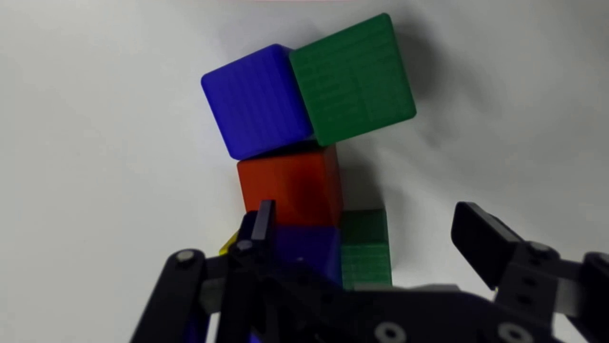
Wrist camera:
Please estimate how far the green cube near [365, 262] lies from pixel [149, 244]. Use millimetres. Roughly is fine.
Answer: About 191 mm.
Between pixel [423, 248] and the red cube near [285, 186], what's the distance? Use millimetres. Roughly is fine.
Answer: roughly 113 mm
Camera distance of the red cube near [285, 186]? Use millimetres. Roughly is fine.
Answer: Close to 178 mm.
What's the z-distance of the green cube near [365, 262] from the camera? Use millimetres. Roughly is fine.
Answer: Roughly 180 mm.
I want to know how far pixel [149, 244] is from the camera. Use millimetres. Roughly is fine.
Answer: 277 mm, roughly.
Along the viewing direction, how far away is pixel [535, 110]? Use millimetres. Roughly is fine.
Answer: I'd say 187 mm.
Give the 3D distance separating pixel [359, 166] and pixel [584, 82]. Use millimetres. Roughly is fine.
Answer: Just about 130 mm.
